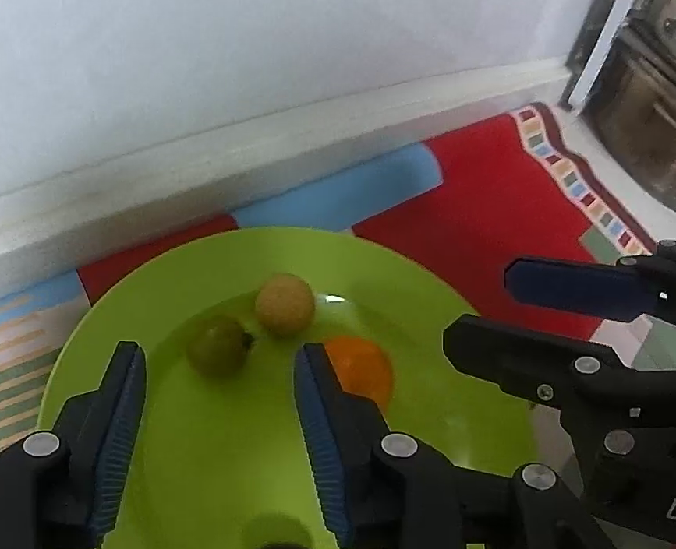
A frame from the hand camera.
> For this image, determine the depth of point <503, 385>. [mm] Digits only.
127
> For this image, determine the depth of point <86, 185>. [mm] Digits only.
190
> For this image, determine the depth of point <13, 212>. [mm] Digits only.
171
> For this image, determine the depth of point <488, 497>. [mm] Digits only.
80
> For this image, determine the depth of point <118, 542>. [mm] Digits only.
143
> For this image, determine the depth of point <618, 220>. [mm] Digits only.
386
